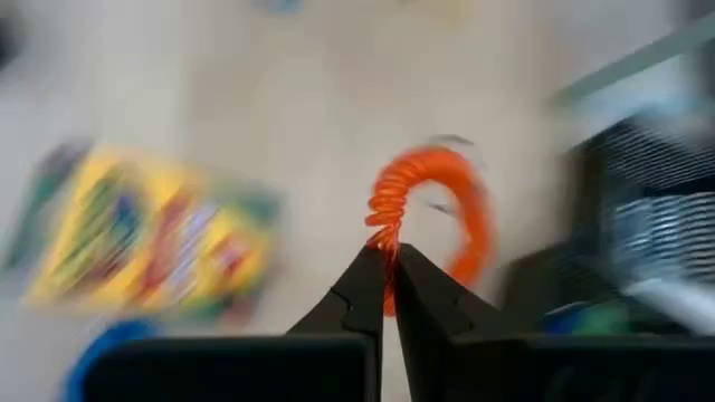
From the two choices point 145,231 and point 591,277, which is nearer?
point 145,231

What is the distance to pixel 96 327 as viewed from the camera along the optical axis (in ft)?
0.588

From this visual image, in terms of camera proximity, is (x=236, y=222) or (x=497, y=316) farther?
(x=236, y=222)

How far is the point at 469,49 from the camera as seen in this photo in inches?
11.71

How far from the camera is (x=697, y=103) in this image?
1.324 feet

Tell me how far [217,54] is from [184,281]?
0.446 ft

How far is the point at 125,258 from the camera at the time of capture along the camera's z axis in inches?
7.00

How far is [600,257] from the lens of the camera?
24.9 cm

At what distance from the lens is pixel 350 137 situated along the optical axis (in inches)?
9.68

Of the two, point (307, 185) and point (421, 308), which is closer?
point (421, 308)

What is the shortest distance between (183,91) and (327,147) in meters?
0.091

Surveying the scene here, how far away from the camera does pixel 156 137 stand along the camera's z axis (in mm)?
202

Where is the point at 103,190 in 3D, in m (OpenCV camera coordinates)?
(-0.126, -0.005, 0.179)

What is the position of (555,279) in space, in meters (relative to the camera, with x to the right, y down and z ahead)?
(0.142, 0.057, 0.258)

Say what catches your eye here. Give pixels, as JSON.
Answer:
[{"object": "orange coiled band", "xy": [430, 212]}]

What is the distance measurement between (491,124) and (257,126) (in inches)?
7.25

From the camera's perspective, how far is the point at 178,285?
0.606ft

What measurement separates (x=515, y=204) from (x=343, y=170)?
0.146m
